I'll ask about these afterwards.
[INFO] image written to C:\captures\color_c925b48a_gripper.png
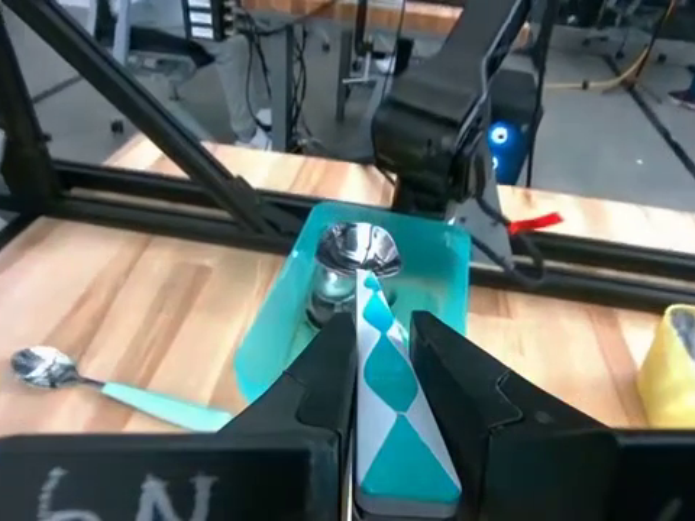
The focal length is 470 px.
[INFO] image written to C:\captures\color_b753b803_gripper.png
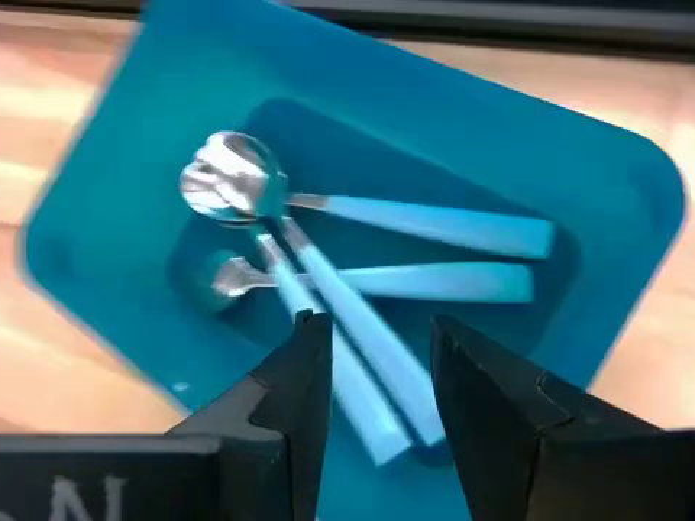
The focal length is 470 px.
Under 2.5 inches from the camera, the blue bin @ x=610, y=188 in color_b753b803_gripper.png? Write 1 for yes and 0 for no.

0

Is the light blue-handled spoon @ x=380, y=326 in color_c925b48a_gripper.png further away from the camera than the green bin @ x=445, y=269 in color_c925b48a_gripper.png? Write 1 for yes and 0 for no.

0

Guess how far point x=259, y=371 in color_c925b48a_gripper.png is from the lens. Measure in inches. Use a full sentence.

Point x=259, y=371 in color_c925b48a_gripper.png has a depth from the camera of 11.2 inches.

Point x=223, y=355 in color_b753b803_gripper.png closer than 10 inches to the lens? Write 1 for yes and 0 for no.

1

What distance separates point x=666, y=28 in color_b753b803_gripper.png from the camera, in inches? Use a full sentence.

The depth at point x=666, y=28 in color_b753b803_gripper.png is 6.4 inches.

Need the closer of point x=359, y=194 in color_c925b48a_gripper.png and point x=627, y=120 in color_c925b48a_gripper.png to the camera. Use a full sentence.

Comparing point x=359, y=194 in color_c925b48a_gripper.png and point x=627, y=120 in color_c925b48a_gripper.png, the smaller distance from the camera belongs to point x=359, y=194 in color_c925b48a_gripper.png.

